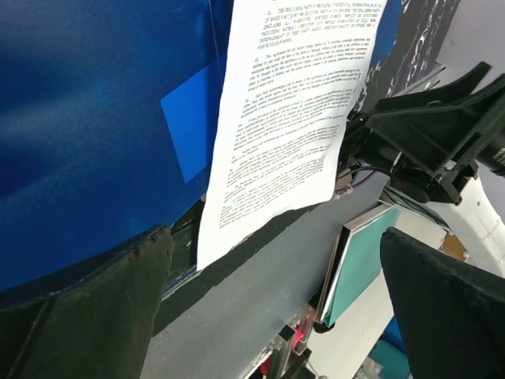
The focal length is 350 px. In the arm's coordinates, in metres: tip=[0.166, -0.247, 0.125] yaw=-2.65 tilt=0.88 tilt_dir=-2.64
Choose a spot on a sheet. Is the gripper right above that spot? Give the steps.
Sheet: pixel (302, 35)
Going straight down, the gripper lands at: (124, 123)
Error right in the image ≈ 0.148 m
Error up in the image ≈ -0.002 m
Image right, in the arm's axes = (cos(yaw), sin(yaw)) = (cos(-2.65), sin(-2.65)) = (-0.882, -0.472)
Image up, in the arm's axes = (-sin(yaw), cos(yaw)) = (0.472, -0.882)
Move = error right · image right + error up · image up = 0.148 · (-0.882, -0.472) + (-0.002) · (0.472, -0.882) = (-0.131, -0.068) m
New position = tip + move = (0.166, -0.247) + (-0.131, -0.068) = (0.035, -0.315) m
Distance to move = √((-0.131)² + (-0.068)²) = 0.148 m
Lined up (within 0.02 m)? 0.148 ≥ 0.02, so no
